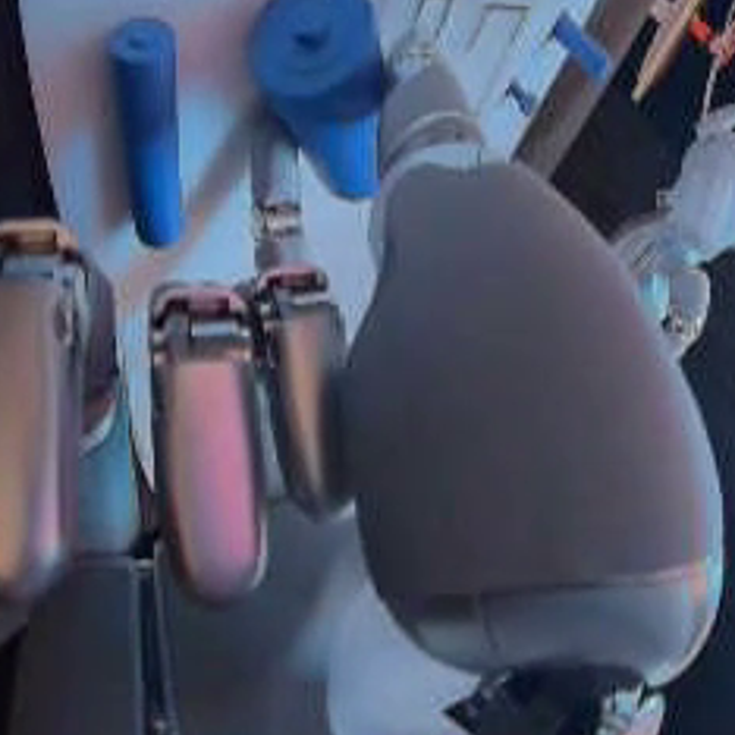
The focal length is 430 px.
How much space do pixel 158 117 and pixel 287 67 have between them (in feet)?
0.121

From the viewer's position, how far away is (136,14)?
0.229ft

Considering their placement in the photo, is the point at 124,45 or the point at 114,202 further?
the point at 114,202

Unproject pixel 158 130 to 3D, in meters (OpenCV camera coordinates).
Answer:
(-0.047, -0.040, 0.079)

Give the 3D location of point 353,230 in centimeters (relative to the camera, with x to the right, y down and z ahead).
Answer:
(-0.8, -6.0, 22.5)

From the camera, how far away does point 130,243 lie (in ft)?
0.381

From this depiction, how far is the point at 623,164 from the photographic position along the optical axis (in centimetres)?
154.4

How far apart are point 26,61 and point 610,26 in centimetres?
54.4

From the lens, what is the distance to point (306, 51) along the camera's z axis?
0.095 metres

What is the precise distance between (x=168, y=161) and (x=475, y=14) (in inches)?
4.74

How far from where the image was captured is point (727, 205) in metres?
0.314

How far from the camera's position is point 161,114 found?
3.03 inches

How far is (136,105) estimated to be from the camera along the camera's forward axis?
7.2 cm

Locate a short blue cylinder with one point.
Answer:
(318, 70)

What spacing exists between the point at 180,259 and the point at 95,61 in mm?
72

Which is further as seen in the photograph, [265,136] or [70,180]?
[265,136]

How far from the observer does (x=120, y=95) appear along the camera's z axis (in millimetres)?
71
